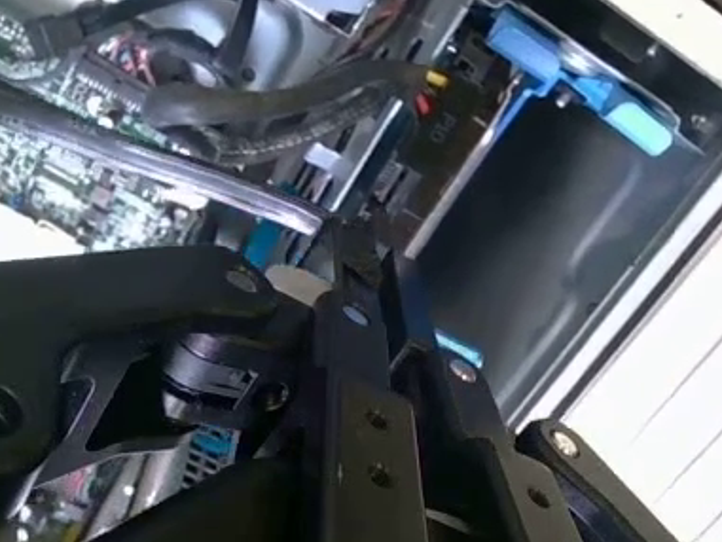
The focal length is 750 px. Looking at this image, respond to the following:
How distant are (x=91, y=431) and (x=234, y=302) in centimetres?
2.5

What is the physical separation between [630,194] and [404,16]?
82 millimetres

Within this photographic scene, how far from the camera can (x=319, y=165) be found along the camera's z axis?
23.0 centimetres

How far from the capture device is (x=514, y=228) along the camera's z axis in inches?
10.12

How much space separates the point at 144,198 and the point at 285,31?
3.51 inches

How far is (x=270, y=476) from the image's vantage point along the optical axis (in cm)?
8.5

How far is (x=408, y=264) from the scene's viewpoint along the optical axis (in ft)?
0.496

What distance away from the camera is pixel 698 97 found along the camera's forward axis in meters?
0.174

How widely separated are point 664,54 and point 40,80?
0.756 feet

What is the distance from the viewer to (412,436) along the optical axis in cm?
9.2

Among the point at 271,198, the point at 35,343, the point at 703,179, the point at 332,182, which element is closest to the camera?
the point at 35,343

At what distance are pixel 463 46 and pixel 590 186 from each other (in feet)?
0.256

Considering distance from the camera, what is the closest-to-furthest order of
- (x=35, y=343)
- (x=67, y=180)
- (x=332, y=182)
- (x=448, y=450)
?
(x=35, y=343), (x=448, y=450), (x=332, y=182), (x=67, y=180)

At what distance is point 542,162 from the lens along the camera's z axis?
0.264 meters

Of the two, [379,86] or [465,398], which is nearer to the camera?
[465,398]

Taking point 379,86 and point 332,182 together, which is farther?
point 332,182

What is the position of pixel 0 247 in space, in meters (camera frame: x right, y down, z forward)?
(-0.150, -0.010, 0.308)

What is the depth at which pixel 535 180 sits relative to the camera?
0.860 feet

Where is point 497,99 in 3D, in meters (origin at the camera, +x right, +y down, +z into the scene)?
(0.032, -0.040, 0.178)

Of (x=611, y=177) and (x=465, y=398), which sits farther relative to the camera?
(x=611, y=177)

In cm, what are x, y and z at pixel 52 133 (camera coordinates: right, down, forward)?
(-5.8, -2.6, 14.0)

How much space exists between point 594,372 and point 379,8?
11.9 cm

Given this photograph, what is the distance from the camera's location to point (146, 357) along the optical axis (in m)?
0.102
